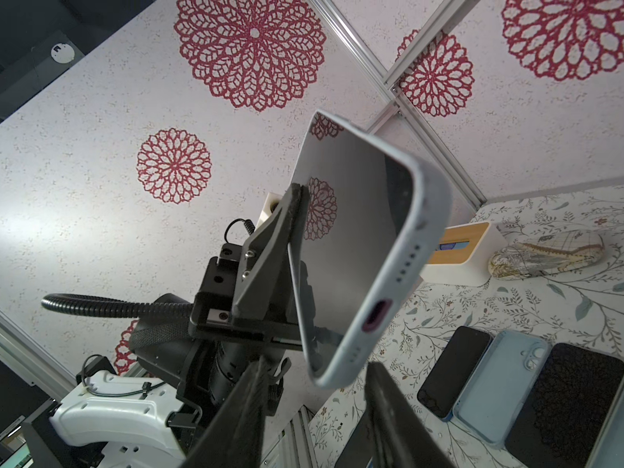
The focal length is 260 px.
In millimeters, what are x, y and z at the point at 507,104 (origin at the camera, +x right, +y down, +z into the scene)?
(410, -254, 533)

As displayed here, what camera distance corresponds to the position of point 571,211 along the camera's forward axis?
47.4 centimetres

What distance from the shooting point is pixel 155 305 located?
0.742 feet

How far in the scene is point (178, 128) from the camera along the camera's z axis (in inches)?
25.15

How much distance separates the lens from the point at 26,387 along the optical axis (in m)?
0.66

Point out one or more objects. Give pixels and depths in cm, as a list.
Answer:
- patterned pouch (544, 252): 41.3 cm
- light blue phone case (403, 263): 6.0 cm

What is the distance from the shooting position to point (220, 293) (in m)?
0.19

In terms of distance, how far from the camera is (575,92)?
0.44m

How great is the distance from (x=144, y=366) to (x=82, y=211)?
1.793 feet

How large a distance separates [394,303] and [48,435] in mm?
469

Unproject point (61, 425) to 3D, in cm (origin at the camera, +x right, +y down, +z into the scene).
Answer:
(-29.8, 21.4, 32.4)

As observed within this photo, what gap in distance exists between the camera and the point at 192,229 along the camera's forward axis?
0.64 metres

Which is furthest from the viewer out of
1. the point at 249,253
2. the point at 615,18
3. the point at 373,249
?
the point at 615,18

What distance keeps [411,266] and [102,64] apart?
84.0 cm

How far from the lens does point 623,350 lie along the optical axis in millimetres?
290

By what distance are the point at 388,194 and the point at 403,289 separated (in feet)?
0.07

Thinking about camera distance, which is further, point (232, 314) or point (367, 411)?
point (232, 314)

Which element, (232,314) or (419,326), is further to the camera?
(419,326)
